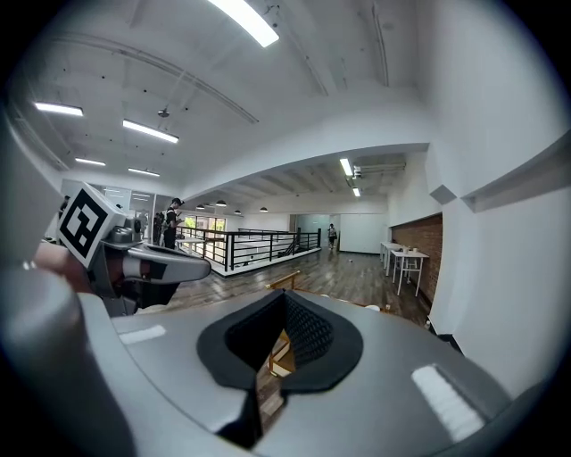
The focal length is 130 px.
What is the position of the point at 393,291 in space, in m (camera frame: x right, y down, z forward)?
(2.041, 1.291, 2.017)

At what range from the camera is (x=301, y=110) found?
186.8 cm

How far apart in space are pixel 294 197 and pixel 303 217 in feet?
3.208

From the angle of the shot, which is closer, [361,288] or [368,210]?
[361,288]

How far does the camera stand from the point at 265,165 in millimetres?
2206

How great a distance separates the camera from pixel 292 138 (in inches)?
76.32

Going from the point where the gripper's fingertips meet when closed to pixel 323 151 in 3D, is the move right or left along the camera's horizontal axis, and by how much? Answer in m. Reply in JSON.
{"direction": "right", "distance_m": 0.503}

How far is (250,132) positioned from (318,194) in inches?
169.40

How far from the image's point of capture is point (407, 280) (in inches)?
92.74

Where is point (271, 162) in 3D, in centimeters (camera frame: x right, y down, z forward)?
(-23.9, -101.9, 213.2)

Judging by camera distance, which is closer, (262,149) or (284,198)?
(262,149)

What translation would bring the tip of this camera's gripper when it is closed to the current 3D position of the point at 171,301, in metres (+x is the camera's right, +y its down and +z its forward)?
(-1.624, 1.053, 1.317)

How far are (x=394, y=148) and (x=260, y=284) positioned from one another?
10.034 feet

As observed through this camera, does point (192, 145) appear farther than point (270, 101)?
Yes

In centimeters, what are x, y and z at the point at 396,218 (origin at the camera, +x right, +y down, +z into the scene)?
(366.4, -18.6, 374.0)

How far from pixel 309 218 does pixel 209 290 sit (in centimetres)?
470.9

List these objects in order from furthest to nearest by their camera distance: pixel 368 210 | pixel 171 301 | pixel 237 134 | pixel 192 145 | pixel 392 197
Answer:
pixel 368 210, pixel 392 197, pixel 192 145, pixel 237 134, pixel 171 301

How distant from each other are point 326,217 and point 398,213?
289.3 centimetres

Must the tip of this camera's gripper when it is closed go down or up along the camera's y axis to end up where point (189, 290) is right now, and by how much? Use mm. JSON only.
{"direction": "down", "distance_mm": 1076}

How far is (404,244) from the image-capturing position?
3.173 metres

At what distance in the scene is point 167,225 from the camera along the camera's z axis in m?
2.270

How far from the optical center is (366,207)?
216.24 inches

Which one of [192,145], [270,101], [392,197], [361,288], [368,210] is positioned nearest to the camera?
[270,101]

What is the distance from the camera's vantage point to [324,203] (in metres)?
6.096

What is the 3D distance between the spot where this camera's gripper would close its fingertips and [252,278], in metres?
3.010

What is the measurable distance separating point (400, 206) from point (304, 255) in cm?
398.0

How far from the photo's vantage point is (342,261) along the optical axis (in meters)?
4.641
